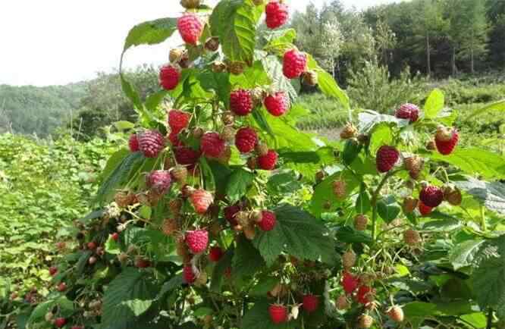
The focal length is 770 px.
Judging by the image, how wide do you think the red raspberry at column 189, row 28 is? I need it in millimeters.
21 millimeters

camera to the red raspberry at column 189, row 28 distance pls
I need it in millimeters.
530 millimeters

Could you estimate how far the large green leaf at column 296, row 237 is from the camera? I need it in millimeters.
589 millimeters

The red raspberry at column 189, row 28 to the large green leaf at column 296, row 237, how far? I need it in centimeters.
17.8 centimeters

